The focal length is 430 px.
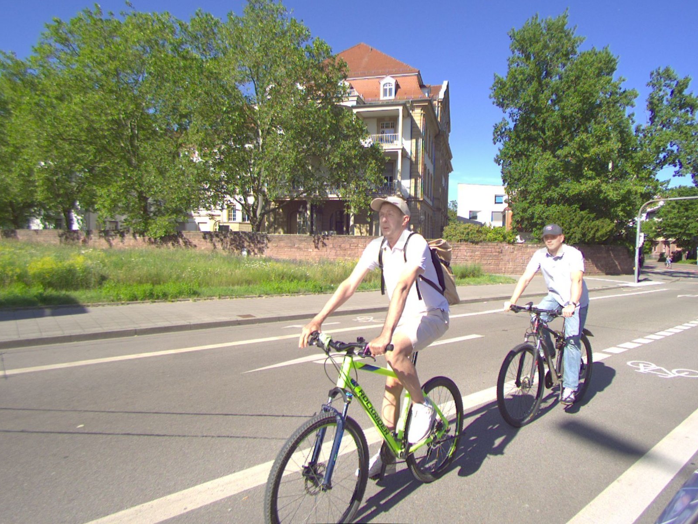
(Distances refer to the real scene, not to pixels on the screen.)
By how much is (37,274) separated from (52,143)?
2624 centimetres

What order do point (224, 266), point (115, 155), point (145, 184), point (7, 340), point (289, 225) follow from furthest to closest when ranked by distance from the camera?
point (289, 225)
point (115, 155)
point (145, 184)
point (224, 266)
point (7, 340)

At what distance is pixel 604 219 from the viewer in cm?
3071

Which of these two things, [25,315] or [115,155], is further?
[115,155]

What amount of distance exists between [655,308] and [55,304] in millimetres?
16244

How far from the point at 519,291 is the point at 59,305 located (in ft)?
32.3

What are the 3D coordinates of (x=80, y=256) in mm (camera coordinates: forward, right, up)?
(14619, -8886, 191)

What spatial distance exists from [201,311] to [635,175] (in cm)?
3632

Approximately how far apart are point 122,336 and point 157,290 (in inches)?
144

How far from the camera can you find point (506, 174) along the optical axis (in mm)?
39639

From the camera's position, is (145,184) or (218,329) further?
(145,184)

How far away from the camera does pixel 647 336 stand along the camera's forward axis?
27.3 feet

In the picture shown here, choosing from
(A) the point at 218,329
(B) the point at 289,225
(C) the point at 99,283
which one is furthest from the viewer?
(B) the point at 289,225

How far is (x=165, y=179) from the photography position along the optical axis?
28703 mm

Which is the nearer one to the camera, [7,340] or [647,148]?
[7,340]

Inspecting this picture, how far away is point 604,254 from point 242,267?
29404 millimetres

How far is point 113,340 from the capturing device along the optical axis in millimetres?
7603

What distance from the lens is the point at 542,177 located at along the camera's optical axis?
34.4 meters

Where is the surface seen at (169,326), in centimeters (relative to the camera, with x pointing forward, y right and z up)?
(851, -346, -120)

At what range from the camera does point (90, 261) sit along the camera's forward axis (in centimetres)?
1361

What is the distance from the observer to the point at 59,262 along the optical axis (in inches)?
468

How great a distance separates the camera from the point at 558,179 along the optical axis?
3365 centimetres

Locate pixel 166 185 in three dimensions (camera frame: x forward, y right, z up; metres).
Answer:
(28.20, -11.75, 4.76)
